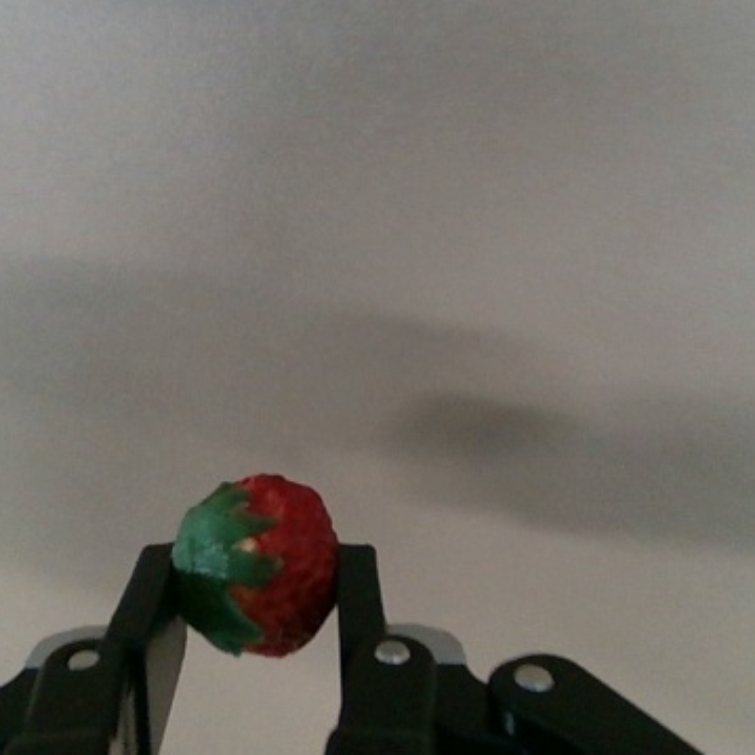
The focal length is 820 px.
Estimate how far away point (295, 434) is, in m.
0.209
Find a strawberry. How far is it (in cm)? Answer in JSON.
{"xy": [257, 545], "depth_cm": 14.7}
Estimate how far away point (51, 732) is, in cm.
9.5
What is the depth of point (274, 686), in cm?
26.2
